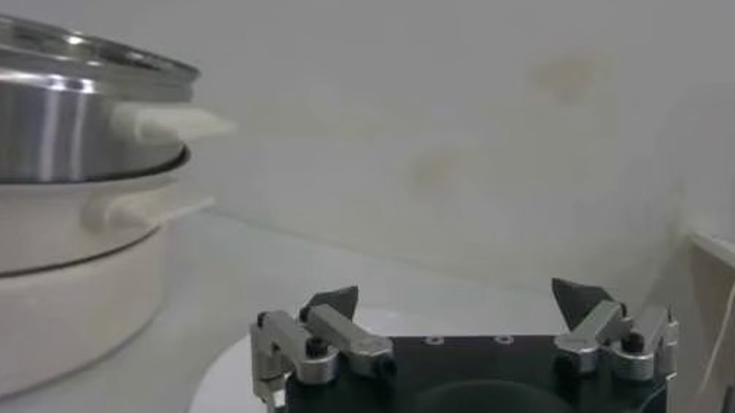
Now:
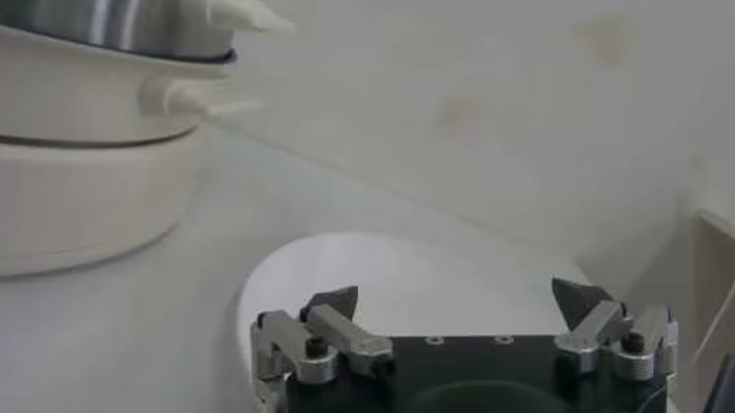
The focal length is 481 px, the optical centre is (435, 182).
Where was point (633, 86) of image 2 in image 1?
[600, 121]
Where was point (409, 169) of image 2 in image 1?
[392, 230]
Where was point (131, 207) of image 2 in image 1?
[90, 318]
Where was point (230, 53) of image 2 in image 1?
[183, 154]
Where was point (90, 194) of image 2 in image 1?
[45, 314]
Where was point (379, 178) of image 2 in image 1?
[363, 243]
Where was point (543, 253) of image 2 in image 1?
[536, 298]
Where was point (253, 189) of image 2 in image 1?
[233, 274]
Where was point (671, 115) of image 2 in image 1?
[643, 144]
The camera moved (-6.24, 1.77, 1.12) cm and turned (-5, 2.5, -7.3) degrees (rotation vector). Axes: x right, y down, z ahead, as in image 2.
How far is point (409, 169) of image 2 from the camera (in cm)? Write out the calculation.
Match in image 1: (392, 230)
Lens distortion: small
With the camera's turn undone = (392, 230) rotated by (5, -2.5, 7.3) degrees = (368, 181)
Disparity in x = 368 - 409 = -41 px
Pixels from centre = 368 - 435 = -67 px
Depth = (focal length * move right - pixels from centre * move ahead) / disparity = (481 * (-6.24) - (-67) * 1.12) / (-41) = (-3001.44 - (-75.04)) / (-41) = -2926.4 / (-41) = 71.4 cm
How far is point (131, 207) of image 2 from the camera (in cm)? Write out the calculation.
Match in image 1: (90, 318)
Lens distortion: small
With the camera's turn undone = (90, 318) rotated by (5, -2.5, 7.3) degrees = (51, 231)
Disparity in x = 51 - 131 = -80 px
Pixels from centre = 51 - 435 = -384 px
Depth = (focal length * move right - pixels from centre * move ahead) / disparity = (481 * (-6.24) - (-384) * 1.12) / (-80) = (-3001.44 - (-430.08)) / (-80) = -2571.36 / (-80) = 32.1 cm
